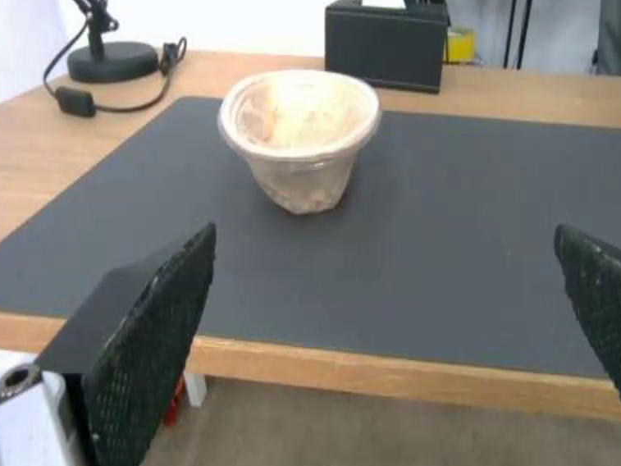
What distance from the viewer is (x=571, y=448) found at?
41.57 inches

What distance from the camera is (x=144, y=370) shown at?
87mm

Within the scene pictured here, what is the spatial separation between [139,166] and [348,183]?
0.23 metres

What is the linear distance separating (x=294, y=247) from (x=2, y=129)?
44.6 centimetres

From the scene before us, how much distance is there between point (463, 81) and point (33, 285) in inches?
26.00

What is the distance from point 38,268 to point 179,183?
13.8 cm

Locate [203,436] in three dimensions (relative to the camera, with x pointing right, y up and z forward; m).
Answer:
(-0.294, -0.426, 1.141)

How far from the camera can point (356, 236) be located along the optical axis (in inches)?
13.51

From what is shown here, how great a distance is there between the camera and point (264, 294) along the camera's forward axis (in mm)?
293

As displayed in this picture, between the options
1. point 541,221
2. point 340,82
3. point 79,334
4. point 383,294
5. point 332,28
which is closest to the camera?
point 79,334

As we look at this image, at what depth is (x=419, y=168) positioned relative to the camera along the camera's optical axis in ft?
1.44

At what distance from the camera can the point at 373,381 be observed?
0.816 feet

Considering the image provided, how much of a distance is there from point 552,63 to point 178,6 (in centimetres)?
245.9

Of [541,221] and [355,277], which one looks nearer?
[355,277]

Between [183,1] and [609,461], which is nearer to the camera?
[183,1]

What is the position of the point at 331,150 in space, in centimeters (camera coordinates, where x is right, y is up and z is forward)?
(1.7, 4.7, 30.0)

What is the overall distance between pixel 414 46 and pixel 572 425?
1007mm

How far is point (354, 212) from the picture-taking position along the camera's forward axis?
373 millimetres

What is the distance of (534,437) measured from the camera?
108.5cm

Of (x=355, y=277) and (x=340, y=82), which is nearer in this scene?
(x=355, y=277)

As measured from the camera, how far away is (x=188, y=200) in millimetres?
392

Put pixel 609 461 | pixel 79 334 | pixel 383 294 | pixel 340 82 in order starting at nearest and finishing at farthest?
pixel 79 334, pixel 383 294, pixel 340 82, pixel 609 461

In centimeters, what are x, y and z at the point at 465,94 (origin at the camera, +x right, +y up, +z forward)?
(25.7, 17.2, 63.7)
